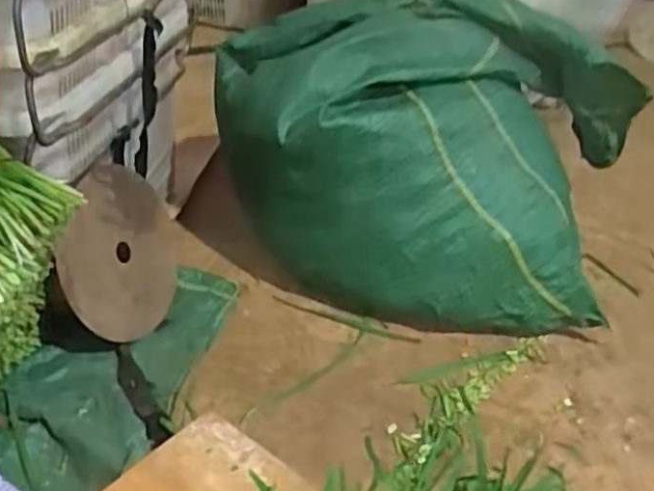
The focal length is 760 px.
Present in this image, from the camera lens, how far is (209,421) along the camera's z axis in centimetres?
61.4

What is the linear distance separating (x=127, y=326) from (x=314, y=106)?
392 mm

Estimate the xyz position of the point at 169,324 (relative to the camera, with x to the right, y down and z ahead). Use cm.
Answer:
(-23.2, 11.6, 111.4)

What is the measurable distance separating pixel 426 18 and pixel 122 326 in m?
0.630

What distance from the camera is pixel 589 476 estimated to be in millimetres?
973

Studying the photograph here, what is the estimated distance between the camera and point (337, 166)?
3.526 feet

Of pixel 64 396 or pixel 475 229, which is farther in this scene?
pixel 475 229

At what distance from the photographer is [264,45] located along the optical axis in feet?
3.836

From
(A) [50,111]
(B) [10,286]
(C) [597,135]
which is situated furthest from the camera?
(C) [597,135]

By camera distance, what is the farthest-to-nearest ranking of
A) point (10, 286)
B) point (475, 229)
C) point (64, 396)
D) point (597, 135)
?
point (597, 135) → point (475, 229) → point (64, 396) → point (10, 286)

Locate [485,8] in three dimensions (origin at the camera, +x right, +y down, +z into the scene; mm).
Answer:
(244, -365, 1180)

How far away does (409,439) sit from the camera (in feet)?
3.259

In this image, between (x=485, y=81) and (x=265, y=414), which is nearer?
(x=265, y=414)

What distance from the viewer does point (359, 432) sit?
1.002m

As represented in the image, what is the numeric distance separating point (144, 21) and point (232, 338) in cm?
45.1

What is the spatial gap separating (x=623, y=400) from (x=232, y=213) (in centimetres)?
77.7

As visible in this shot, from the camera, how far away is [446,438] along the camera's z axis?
3.262 ft

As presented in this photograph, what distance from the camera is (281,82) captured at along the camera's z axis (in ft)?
3.652

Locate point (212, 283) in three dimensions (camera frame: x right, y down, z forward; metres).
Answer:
(-0.180, 0.059, 1.192)

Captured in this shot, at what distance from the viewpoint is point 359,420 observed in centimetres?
101.9

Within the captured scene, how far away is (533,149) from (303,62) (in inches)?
13.93

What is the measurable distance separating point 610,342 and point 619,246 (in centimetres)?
30.5
